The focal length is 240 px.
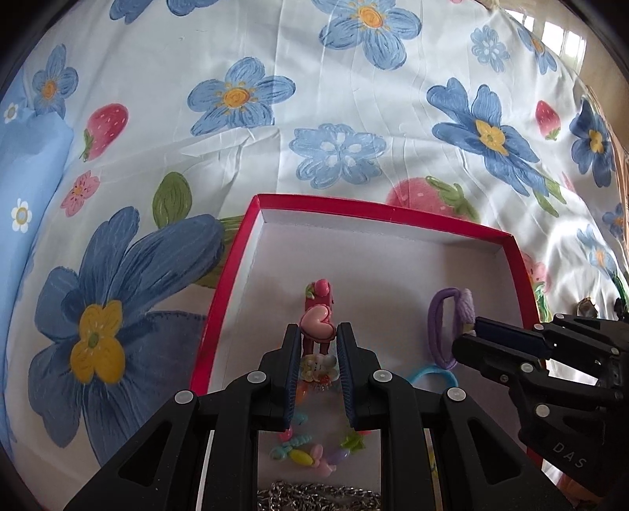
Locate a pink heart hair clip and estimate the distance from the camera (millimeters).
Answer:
(317,315), 127 millimeters

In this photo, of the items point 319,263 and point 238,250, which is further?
point 319,263

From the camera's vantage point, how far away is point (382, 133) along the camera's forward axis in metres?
0.268

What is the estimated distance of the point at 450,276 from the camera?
0.162 meters

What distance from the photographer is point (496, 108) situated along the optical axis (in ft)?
1.005

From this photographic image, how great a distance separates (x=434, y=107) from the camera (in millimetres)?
302

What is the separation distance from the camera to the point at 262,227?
173mm

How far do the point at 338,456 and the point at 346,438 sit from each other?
12 mm

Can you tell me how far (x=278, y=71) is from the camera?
24.6cm

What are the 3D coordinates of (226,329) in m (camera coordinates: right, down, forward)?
(-0.053, 0.035, 0.129)

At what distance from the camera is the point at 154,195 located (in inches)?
8.29

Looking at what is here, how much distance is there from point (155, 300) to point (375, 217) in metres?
0.168

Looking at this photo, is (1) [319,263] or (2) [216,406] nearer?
(2) [216,406]

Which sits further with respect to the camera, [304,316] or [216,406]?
[304,316]

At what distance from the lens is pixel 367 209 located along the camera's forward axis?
0.162 metres

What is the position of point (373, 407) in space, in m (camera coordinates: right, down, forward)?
(0.018, 0.045, 0.068)

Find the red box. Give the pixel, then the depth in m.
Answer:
[393,215], 0.163 m

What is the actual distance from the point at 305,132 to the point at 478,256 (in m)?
0.227

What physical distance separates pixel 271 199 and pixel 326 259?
5.7cm
